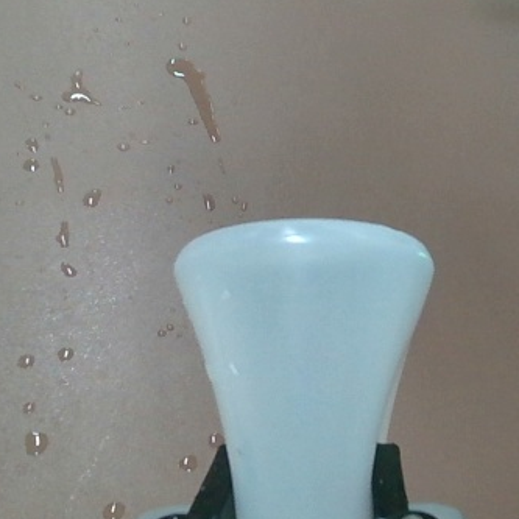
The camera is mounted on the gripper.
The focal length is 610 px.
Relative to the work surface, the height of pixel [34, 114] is 0.0 cm.
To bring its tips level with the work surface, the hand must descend 20.3 cm.
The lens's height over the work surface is 37.4 cm.
